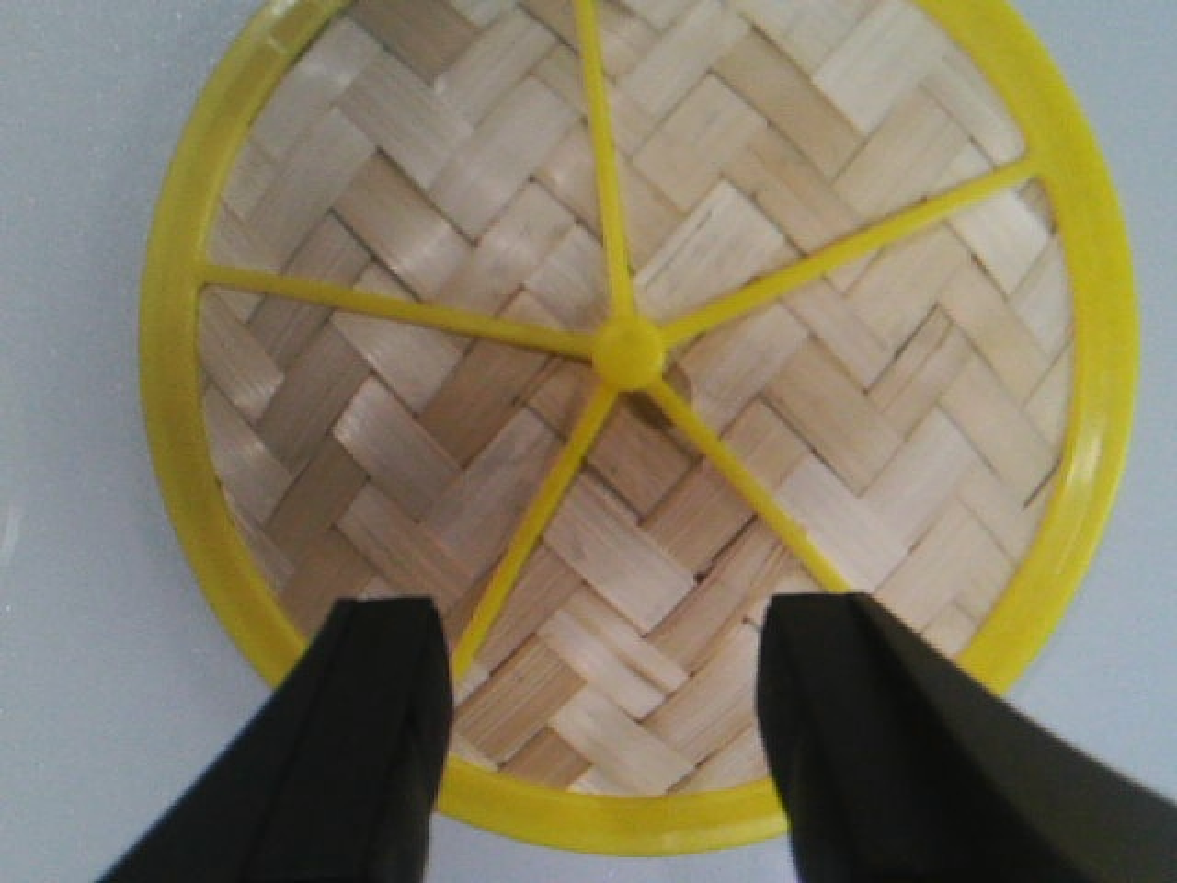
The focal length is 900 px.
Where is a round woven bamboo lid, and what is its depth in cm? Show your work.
Position in the image: (561, 418)
Opposite edges: (201, 408), (1074, 408)
Size in the image = 1074 − 201 = 873 px
True size ≈ 18.9 cm
Depth = focal length × true size ÷ size in the image = 900 × 18.9 ÷ 873 = 19.5 cm
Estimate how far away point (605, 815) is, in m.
0.204
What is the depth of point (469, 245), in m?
0.185
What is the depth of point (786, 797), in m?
0.101
